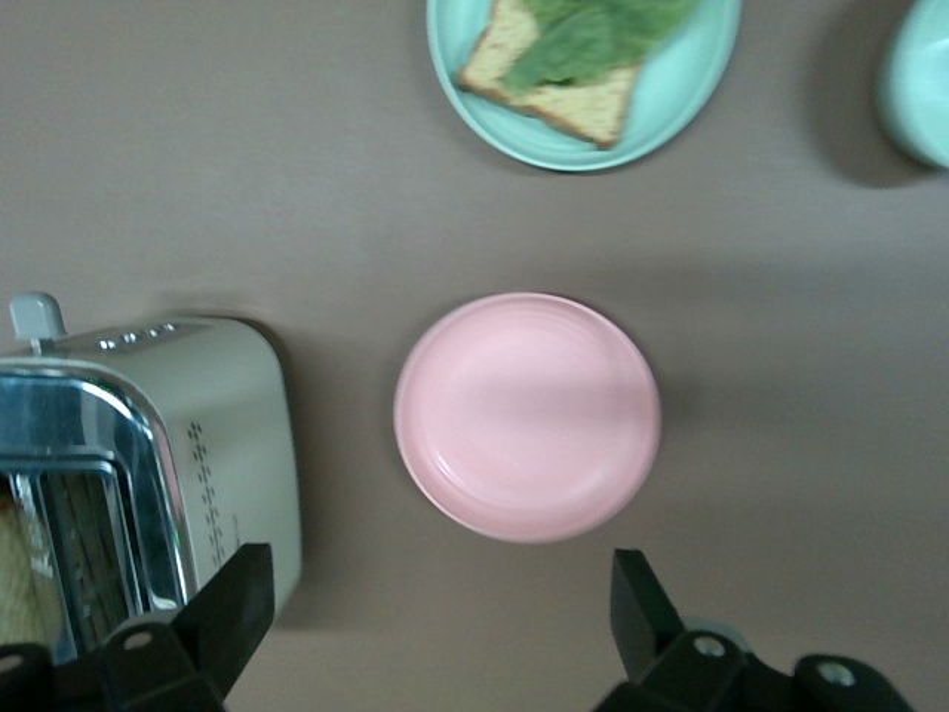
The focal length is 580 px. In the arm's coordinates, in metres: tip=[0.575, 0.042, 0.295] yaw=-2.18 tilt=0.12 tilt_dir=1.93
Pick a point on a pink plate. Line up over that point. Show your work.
Pink plate: pixel (528, 399)
Where the gripper would land: (490, 372)
Gap right in the picture ≈ 0.030 m
Gap up in the picture ≈ -0.022 m
Picture right, in the arm's axes = (cos(yaw), sin(yaw)) = (cos(-2.18), sin(-2.18)) = (-0.572, -0.820)
Picture up, in the arm's axes = (-sin(yaw), cos(yaw)) = (0.820, -0.572)
Move = gap right × picture right + gap up × picture up = 0.030 × (-0.572, -0.820) + (-0.022) × (0.820, -0.572) = (-0.035, -0.012) m
New position = tip + move = (0.575, 0.042) + (-0.035, -0.012) = (0.540, 0.030) m
Length of the move = √((-0.035)² + (-0.012)²) = 0.037 m
Lined up before the move (within 0.02 m)? 0.037 ≥ 0.02, so no
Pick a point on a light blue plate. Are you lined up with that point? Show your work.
Light blue plate: pixel (679, 74)
Where the gripper would land: (490, 372)
Gap right in the picture ≈ 0.133 m
Gap up in the picture ≈ 0.209 m
Picture right, in the arm's axes = (cos(yaw), sin(yaw)) = (cos(-2.18), sin(-2.18)) = (-0.572, -0.820)
Picture up, in the arm's axes = (-sin(yaw), cos(yaw)) = (0.820, -0.572)
Move = gap right × picture right + gap up × picture up = 0.133 × (-0.572, -0.820) + 0.209 × (0.820, -0.572) = (0.095, -0.229) m
New position = tip + move = (0.575, 0.042) + (0.095, -0.229) = (0.670, -0.187) m
Length of the move = √(0.095² + (-0.229)²) = 0.248 m
Lined up (within 0.02 m)? 0.248 ≥ 0.02, so no
